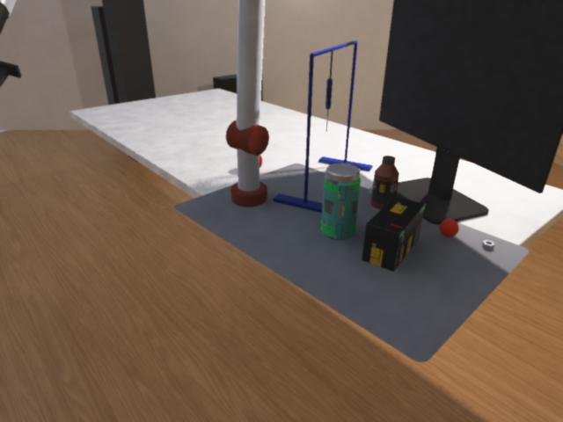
Depth of the monitor at pixel (476, 93) from the viewer?
Around 33.9 in.
Tell me the distance between the monitor at pixel (476, 93) and the bottle at pixel (384, 182).
They're about 10.3 in apart.
How far is the box at pixel (392, 233) from me, looking through this camera?
Roughly 29.3 in from the viewpoint.
Does pixel (120, 260) or the jar at pixel (340, 200) sit farther from the camera?
Pixel (120, 260) is deeper.
In this picture, how far from the camera is pixel (3, 344)?
Approximately 68.3 in.
